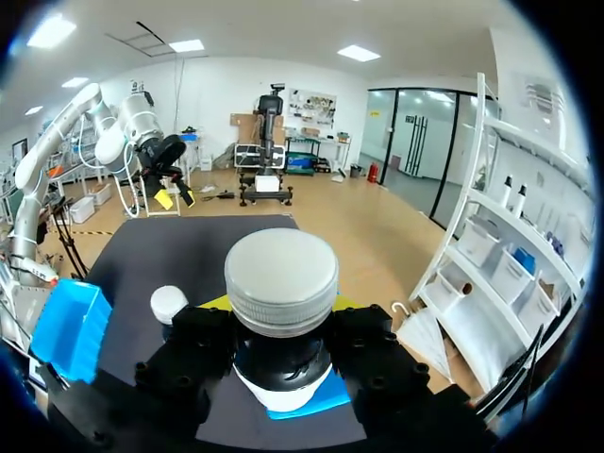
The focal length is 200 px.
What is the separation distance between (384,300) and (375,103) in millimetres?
4313

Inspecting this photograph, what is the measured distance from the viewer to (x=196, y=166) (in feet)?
11.872

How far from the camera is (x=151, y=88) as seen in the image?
2704 mm

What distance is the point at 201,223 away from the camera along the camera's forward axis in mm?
649

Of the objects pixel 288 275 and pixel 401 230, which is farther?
pixel 401 230

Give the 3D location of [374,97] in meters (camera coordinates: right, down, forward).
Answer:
(1.964, -2.907, 3.759)

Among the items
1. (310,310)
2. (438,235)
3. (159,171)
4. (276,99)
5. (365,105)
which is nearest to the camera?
(310,310)

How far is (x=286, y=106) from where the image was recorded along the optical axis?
3729 millimetres

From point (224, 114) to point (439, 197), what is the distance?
430.3 centimetres

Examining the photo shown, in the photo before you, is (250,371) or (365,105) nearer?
(250,371)

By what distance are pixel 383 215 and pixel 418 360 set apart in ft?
7.177

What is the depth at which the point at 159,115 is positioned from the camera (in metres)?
3.073

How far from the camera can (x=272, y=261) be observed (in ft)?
0.245

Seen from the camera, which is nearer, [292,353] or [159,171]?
[292,353]

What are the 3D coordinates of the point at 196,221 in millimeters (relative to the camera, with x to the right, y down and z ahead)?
(-335, 2, 657)

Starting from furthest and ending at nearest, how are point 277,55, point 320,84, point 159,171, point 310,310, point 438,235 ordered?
1. point 320,84
2. point 277,55
3. point 438,235
4. point 159,171
5. point 310,310

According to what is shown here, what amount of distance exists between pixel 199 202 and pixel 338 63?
4.043 meters

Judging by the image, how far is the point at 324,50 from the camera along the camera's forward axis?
2.895 m

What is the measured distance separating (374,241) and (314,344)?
2.257 metres

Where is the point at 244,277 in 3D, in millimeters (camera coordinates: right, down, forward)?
(-17, 21, 69)

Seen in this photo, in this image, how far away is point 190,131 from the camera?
3054 mm

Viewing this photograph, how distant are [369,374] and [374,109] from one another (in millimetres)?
5019

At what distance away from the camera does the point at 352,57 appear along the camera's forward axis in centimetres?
267.6
